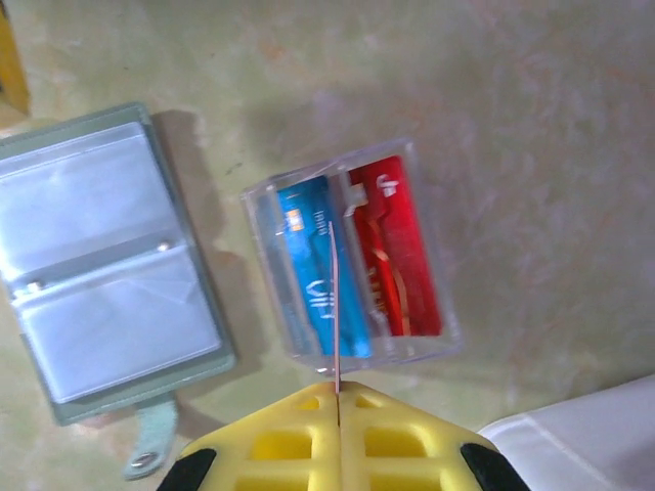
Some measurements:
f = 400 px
Input: Find the distance between the red credit card seen at (x=403, y=291) and the blue credit card seen at (x=305, y=202).
Options: 0.04 m | 0.07 m
Output: 0.07 m
